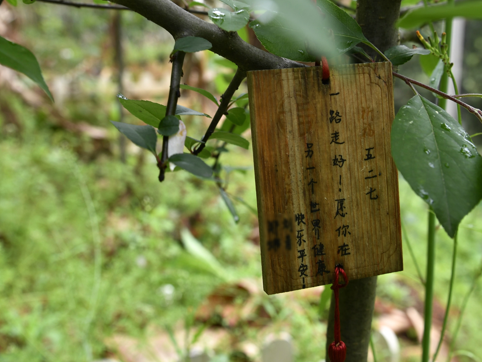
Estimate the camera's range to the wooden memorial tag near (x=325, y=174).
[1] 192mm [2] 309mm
2
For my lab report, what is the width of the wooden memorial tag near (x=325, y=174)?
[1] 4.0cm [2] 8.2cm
2
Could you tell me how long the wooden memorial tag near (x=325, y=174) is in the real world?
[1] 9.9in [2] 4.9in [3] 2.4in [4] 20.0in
2
